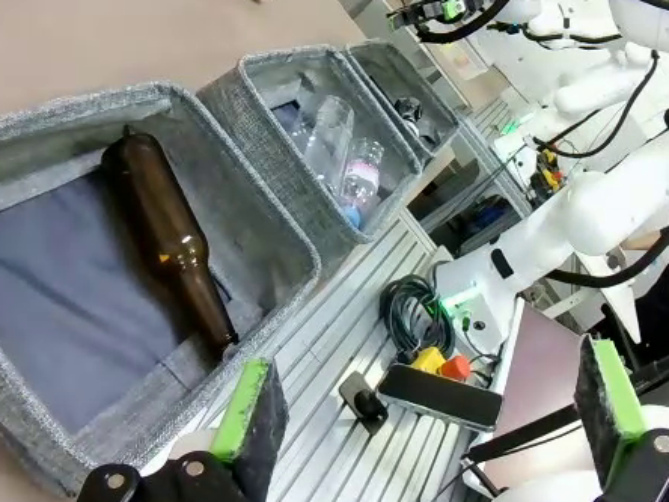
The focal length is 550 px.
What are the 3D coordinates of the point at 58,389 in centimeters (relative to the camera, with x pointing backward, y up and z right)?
(-32.7, -9.5, -18.4)

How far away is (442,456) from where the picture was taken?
824 mm

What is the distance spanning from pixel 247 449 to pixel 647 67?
2.01 m

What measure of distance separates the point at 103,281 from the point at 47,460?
16.5 cm

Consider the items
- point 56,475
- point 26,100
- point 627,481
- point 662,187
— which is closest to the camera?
point 627,481

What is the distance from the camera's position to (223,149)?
0.47 m

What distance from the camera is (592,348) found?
0.13 meters

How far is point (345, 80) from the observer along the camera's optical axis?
731 millimetres

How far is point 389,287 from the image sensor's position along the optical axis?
3.086 ft

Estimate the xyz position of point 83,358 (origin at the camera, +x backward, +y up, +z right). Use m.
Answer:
(-0.353, -0.077, -0.176)

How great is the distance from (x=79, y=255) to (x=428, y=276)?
2.513 feet

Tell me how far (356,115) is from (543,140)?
148.7 centimetres

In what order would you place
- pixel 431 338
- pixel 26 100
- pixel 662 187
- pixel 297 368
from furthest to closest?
pixel 431 338 → pixel 662 187 → pixel 297 368 → pixel 26 100

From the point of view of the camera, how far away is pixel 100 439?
32.7cm

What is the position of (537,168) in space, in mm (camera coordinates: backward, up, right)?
(-2107, 331, 827)

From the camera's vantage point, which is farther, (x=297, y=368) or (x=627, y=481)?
(x=297, y=368)

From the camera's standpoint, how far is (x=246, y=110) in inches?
19.41

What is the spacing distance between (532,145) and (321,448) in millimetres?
1655

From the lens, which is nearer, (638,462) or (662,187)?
(638,462)

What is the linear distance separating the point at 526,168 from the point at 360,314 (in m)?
1.40

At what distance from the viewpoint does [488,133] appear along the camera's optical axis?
1.99 metres

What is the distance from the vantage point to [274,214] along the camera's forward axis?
47.7 centimetres

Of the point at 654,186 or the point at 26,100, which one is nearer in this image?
the point at 26,100
